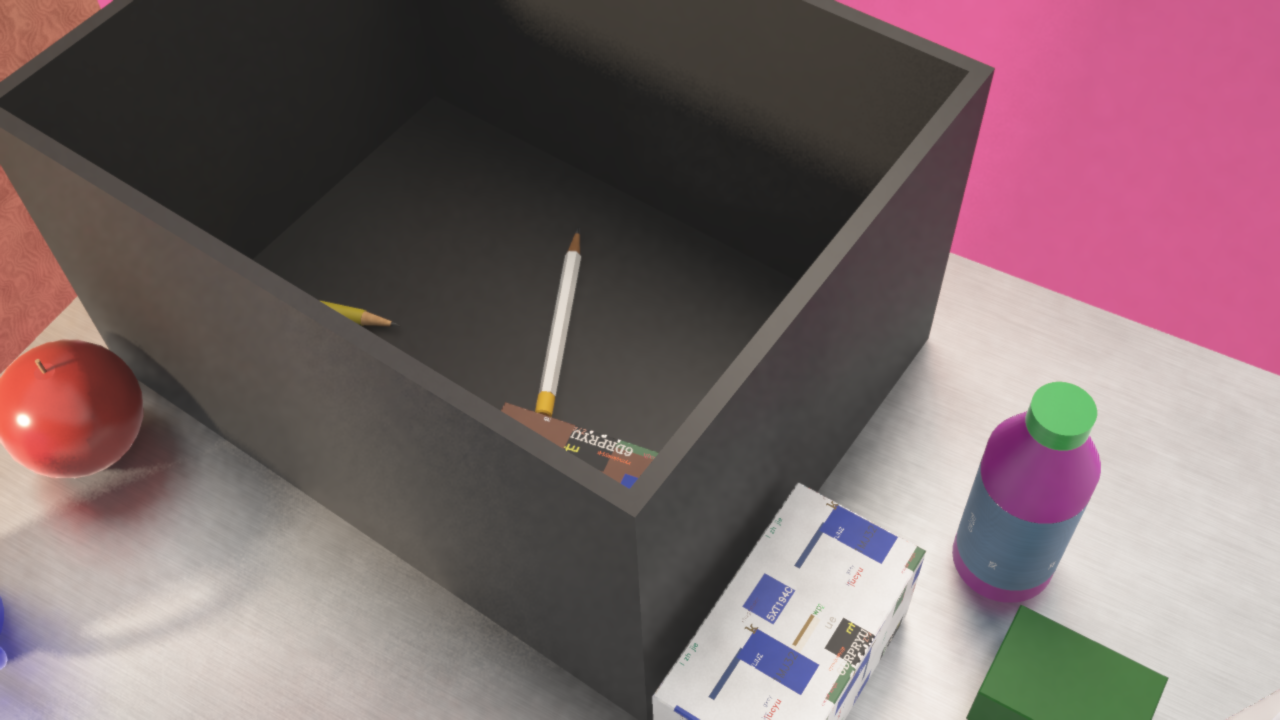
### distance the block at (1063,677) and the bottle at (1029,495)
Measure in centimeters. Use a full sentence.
The distance from the block at (1063,677) to the bottle at (1029,495) is 9.7 centimetres.

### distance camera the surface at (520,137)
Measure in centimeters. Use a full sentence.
The estimated depth of the surface at (520,137) from the camera is 93.8 centimetres.

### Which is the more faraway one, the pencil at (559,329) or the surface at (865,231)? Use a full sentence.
Comparing the surface at (865,231) and the pencil at (559,329), the more distant object is the pencil at (559,329).

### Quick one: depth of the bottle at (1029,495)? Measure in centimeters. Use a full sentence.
The distance from the camera to the bottle at (1029,495) is 64.7 centimetres.

